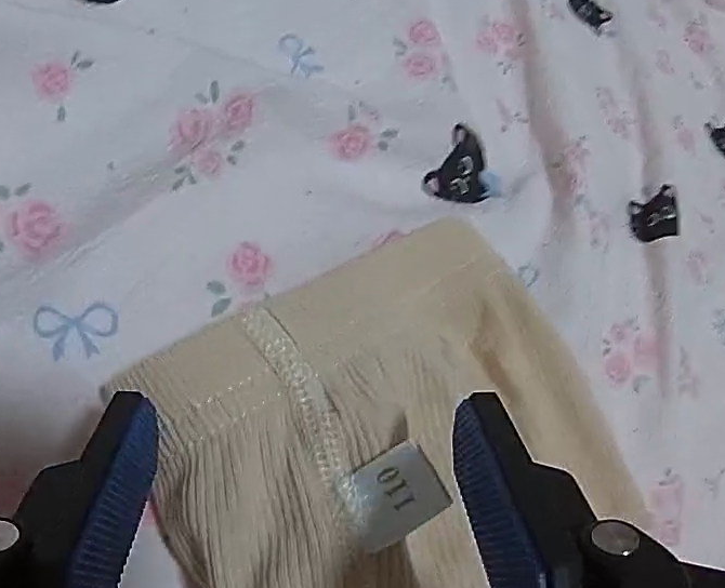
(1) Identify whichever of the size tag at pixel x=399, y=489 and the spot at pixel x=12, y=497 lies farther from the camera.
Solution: size tag at pixel x=399, y=489
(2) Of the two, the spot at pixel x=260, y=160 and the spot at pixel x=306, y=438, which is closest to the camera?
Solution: spot at pixel x=306, y=438
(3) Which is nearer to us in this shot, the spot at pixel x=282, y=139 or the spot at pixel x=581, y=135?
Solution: spot at pixel x=282, y=139
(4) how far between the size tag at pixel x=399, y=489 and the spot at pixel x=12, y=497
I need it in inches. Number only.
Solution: 3.1
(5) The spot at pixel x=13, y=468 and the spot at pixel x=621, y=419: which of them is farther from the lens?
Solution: spot at pixel x=621, y=419
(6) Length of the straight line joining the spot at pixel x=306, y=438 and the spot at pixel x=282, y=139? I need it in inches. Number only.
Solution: 3.2
